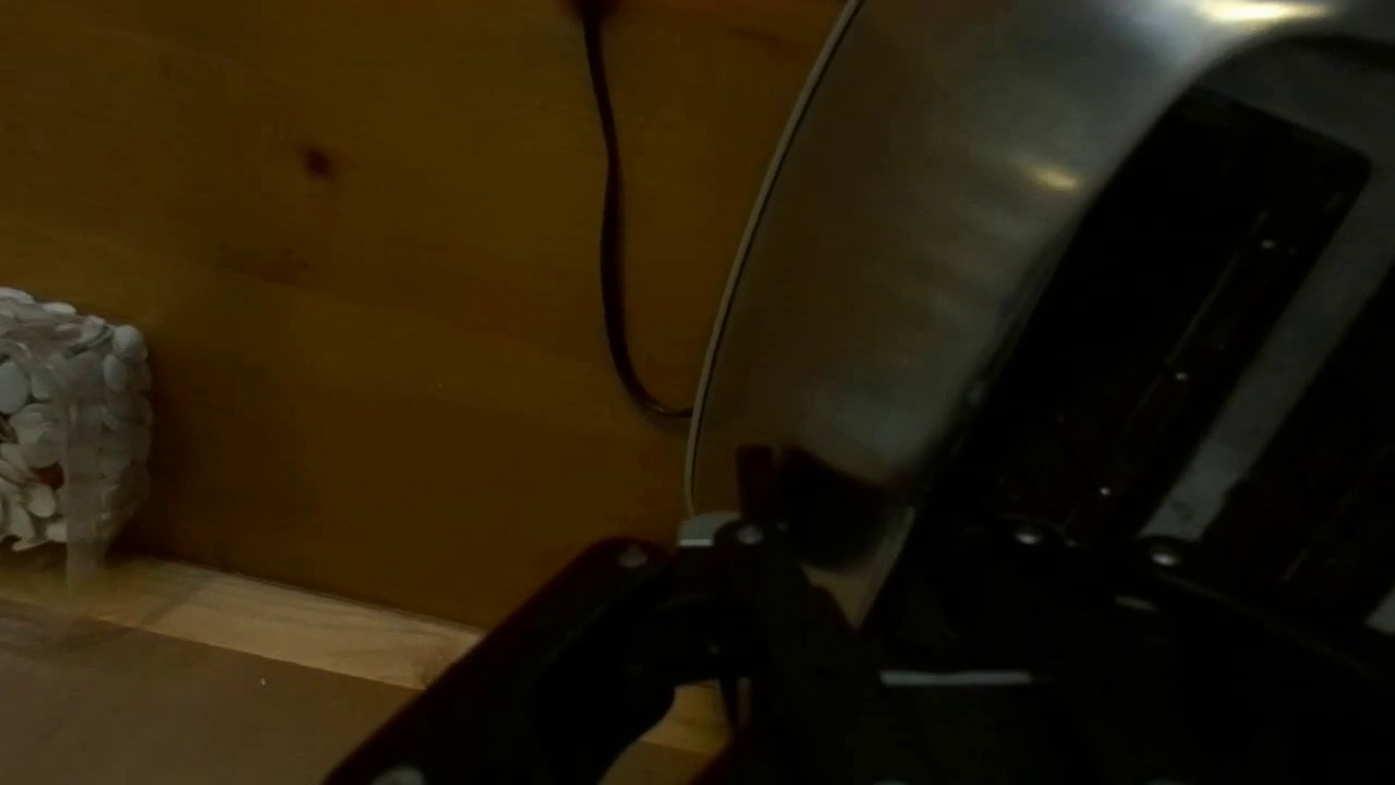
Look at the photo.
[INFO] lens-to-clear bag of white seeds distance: 310 mm
